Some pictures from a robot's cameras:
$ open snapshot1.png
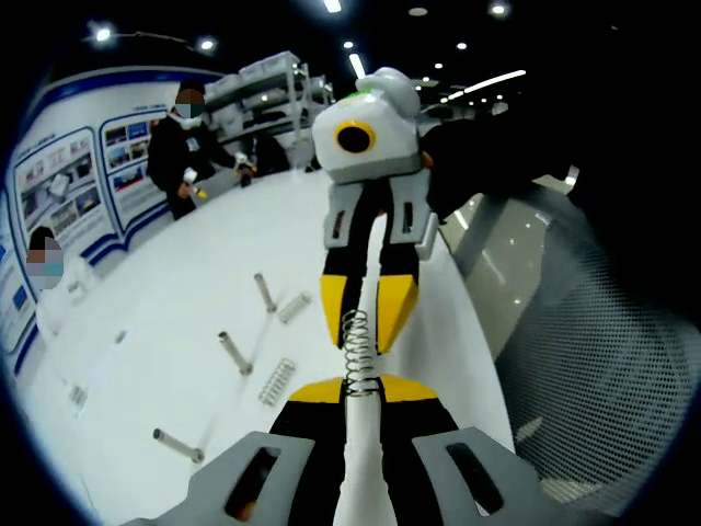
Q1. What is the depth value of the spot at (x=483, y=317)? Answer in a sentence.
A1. Relative to the camera, the spot at (x=483, y=317) sits at a depth of 274 mm.

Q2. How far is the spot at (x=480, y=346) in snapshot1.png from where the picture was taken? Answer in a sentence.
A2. Seen from the camera, the spot at (x=480, y=346) in snapshot1.png lies at a depth of 212 mm.

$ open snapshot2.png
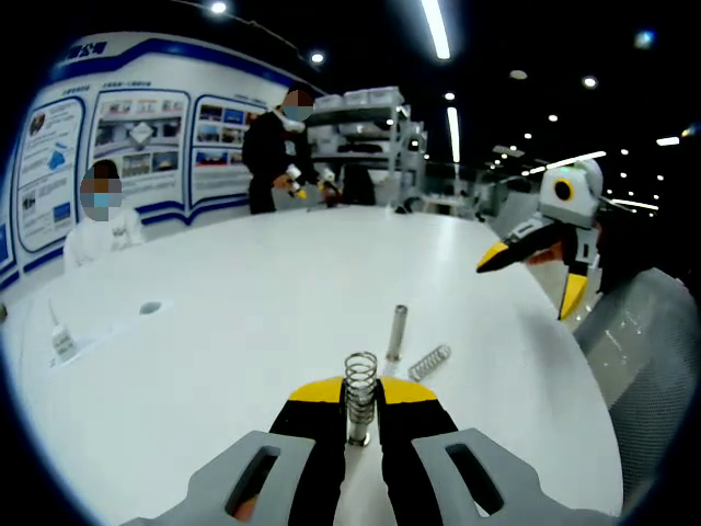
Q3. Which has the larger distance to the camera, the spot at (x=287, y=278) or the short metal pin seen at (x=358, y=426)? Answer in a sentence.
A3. Ranking the spot at (x=287, y=278) and the short metal pin seen at (x=358, y=426) by depth, the farther comes out as the spot at (x=287, y=278).

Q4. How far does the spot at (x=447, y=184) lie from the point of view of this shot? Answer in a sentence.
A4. Along the camera's viewing axis, the spot at (x=447, y=184) is 5104 mm out.

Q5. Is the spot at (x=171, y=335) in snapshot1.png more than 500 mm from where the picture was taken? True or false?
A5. false

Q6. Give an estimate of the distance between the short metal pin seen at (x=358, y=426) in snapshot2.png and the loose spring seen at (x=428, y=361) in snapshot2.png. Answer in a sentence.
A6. The short metal pin seen at (x=358, y=426) in snapshot2.png and the loose spring seen at (x=428, y=361) in snapshot2.png are 108 mm apart.

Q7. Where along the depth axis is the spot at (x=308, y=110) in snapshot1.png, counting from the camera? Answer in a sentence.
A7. In camera coordinates, the spot at (x=308, y=110) in snapshot1.png has a depth of 2345 mm.

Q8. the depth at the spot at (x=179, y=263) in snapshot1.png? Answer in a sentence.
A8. The z-distance from the camera to the spot at (x=179, y=263) in snapshot1.png is 482 mm.

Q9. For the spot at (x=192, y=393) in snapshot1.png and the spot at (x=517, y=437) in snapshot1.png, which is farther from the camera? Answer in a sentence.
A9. Ranking the spot at (x=192, y=393) in snapshot1.png and the spot at (x=517, y=437) in snapshot1.png by depth, the farther comes out as the spot at (x=192, y=393) in snapshot1.png.

